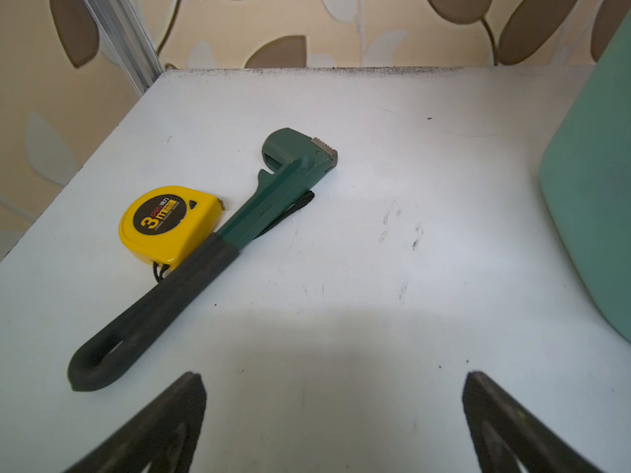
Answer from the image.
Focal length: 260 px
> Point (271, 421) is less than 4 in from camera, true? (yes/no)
no
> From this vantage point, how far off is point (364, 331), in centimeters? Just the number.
16.0
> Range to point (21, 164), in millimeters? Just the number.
271
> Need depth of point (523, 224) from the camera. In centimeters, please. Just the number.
19.0
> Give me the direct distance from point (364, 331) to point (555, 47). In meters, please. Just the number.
0.443
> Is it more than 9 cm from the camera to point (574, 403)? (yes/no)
yes
